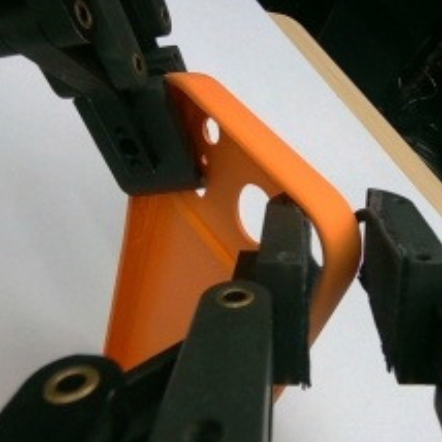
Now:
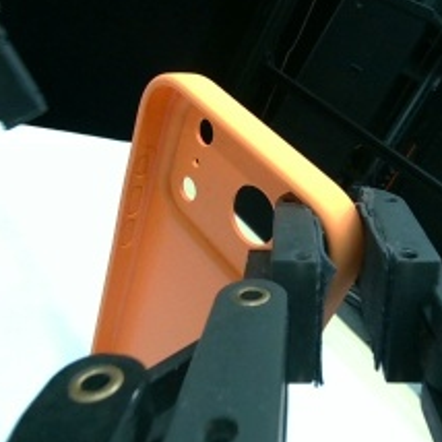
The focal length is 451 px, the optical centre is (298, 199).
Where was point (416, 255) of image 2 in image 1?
on the gripper
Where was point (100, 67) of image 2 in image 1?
out of view
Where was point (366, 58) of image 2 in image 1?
out of view
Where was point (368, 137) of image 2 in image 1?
out of view
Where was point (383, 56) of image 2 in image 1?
out of view
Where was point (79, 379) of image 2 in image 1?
on the gripper
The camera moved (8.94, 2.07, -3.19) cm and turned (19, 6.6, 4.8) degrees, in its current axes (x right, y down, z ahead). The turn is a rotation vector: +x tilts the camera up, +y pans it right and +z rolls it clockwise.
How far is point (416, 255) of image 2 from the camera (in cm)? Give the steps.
Same point in image 1: it moves with the camera, so can't triangulate
Depth by eye ≈ 7.6 cm
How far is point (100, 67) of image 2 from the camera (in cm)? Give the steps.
Same point in image 1: out of view, so can't triangulate
Depth by eye ≈ 126.9 cm
